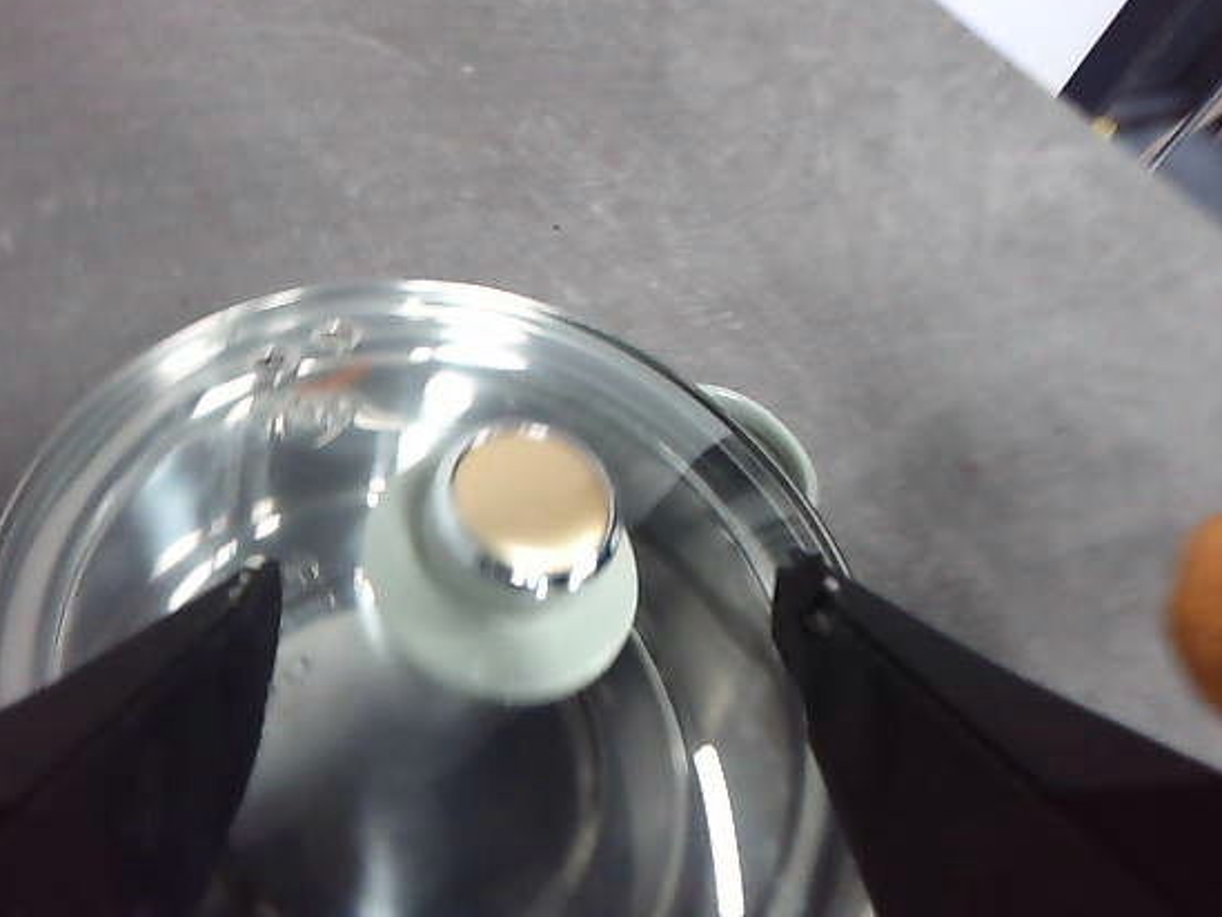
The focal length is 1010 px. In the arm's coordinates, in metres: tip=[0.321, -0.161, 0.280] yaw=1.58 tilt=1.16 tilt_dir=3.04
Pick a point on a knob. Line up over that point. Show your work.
Knob: pixel (506, 561)
Spot straight below the gripper: below the picture
Error right in the picture ≈ 0.014 m
Error up in the picture ≈ 0.056 m
Picture right, in the arm's axes = (cos(yaw), sin(yaw)) = (cos(1.58), sin(1.58)) = (-0.009, 1.000)
Picture up, in the arm's axes = (-sin(yaw), cos(yaw)) = (-1.000, -0.009)
Move = error right × picture right + error up × picture up = 0.014 × (-0.009, 1.000) + 0.056 × (-1.000, -0.009) = (-0.056, 0.013) m
Target = tip + move = (0.321, -0.161) + (-0.056, 0.013) = (0.265, -0.148) m
Distance to move = √((-0.056)² + 0.013²) = 0.057 m
Lined up before the move (within 0.02 m)? 0.057 ≥ 0.02, so no
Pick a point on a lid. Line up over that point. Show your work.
Lid: pixel (401, 539)
Spot straight below the gripper: below the picture
Error right in the picture ≈ -0.008 m
Error up in the picture ≈ 0.074 m
Picture right, in the arm's axes = (cos(yaw), sin(yaw)) = (cos(1.58), sin(1.58)) = (-0.009, 1.000)
Picture up, in the arm's axes = (-sin(yaw), cos(yaw)) = (-1.000, -0.009)
Move = error right × picture right + error up × picture up = -0.008 × (-0.009, 1.000) + 0.074 × (-1.000, -0.009) = (-0.074, -0.009) m
Target = tip + move = (0.321, -0.161) + (-0.074, -0.009) = (0.247, -0.170) m
Distance to move = √((-0.074)² + (-0.009)²) = 0.075 m
Lined up before the move (within 0.02 m)? 0.075 ≥ 0.02, so no
